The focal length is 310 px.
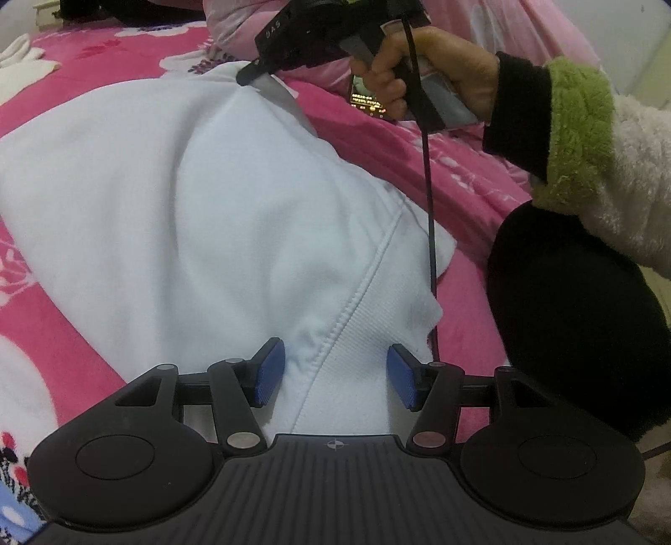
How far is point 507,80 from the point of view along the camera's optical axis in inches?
6.30

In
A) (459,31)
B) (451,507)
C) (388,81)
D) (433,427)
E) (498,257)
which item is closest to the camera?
(451,507)

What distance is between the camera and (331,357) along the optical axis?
0.467ft

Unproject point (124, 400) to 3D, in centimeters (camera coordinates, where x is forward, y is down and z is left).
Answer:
(6.7, 3.5, 6.1)

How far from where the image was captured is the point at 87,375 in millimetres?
106

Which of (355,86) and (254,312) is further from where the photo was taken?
(355,86)

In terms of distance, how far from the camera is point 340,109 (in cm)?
36.0

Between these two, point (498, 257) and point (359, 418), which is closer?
point (359, 418)

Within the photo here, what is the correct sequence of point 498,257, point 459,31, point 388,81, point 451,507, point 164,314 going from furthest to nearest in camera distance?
1. point 459,31
2. point 498,257
3. point 388,81
4. point 164,314
5. point 451,507

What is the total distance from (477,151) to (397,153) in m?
0.21

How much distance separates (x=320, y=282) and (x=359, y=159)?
188mm

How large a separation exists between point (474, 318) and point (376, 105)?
1.059 ft

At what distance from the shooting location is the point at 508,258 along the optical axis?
24.2 centimetres

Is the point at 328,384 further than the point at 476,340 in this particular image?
No

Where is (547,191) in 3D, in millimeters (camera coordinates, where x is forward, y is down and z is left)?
(194, -65, -156)

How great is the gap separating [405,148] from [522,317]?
23.6cm

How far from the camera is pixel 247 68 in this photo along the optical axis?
0.23m

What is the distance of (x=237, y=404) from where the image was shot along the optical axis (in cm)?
7.4

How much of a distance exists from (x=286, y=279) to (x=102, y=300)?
0.316 ft

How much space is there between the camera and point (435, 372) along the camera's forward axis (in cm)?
9.4

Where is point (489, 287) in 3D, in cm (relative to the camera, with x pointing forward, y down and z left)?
(25.4, 0.9, -13.0)

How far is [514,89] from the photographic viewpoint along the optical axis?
6.34 inches

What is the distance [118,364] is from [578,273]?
0.945 feet
